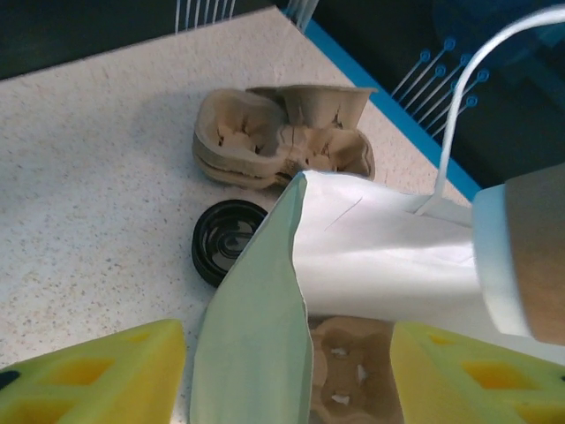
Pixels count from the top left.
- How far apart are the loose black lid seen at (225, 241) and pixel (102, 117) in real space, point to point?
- around 22.8 cm
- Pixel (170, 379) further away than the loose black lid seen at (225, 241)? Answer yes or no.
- no
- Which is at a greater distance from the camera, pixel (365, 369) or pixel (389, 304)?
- pixel (365, 369)
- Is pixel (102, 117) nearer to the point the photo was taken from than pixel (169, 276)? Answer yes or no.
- no
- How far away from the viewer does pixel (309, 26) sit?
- around 69.2 cm
